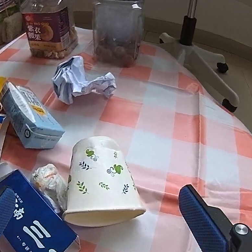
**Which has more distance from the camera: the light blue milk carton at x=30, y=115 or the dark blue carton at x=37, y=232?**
the light blue milk carton

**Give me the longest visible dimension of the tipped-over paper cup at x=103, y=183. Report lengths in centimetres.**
approx. 9.7cm

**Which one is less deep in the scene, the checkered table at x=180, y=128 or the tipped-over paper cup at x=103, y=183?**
the tipped-over paper cup

